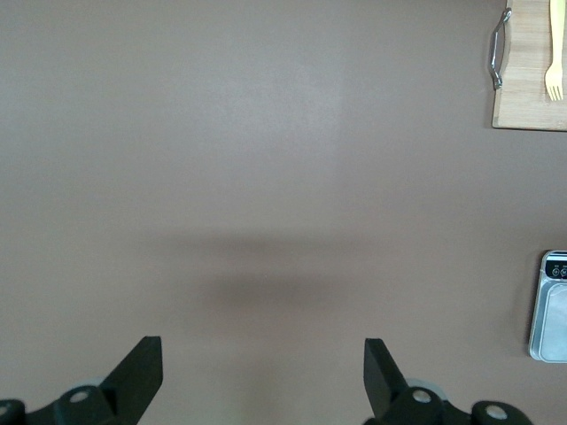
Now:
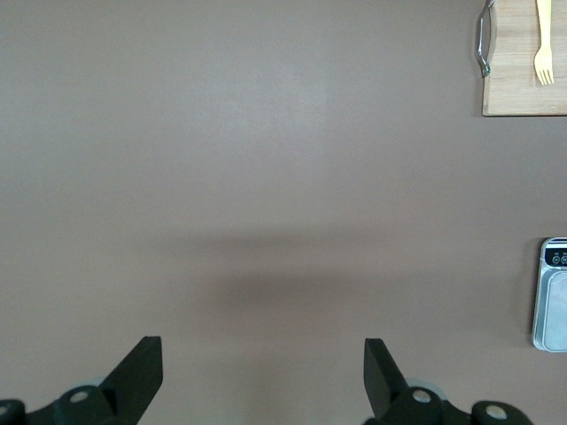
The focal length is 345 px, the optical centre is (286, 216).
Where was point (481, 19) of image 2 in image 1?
[496, 34]
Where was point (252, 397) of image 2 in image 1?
[250, 394]
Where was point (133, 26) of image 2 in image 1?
[153, 18]
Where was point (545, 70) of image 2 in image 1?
[555, 86]
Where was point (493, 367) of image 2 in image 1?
[488, 374]
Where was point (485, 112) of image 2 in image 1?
[494, 124]
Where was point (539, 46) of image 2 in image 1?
[551, 63]
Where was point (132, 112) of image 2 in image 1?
[147, 103]
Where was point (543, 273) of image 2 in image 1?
[543, 284]
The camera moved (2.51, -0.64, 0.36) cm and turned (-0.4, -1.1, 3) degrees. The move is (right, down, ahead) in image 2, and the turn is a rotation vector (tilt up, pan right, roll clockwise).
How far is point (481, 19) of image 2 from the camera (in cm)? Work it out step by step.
Match in image 1: (496, 34)
Lens distortion: small
Without the rotation = (496, 34) rotated by (0.4, 1.1, -3) degrees = (496, 18)
Disparity in x = 496 - 481 = 15 px
Pixels from centre = 496 - 286 = 210 px
Depth = (focal length × move right - pixels from centre × move ahead) / disparity = (345 × 2.51 - 210 × 0.36) / 15 = (865.95 - 75.6) / 15 = 790.35 / 15 = 52.7 cm
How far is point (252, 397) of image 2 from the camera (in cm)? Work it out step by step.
Match in image 1: (250, 394)
Lens distortion: small
Without the rotation = (250, 394) rotated by (0.4, 1.1, -3) degrees = (266, 392)
Disparity in x = 266 - 252 = 14 px
Pixels from centre = 266 - 286 = -20 px
Depth = (focal length × move right - pixels from centre × move ahead) / disparity = (345 × 2.51 - (-20) × 0.36) / 14 = (865.95 - (-7.2)) / 14 = 873.15 / 14 = 62.4 cm
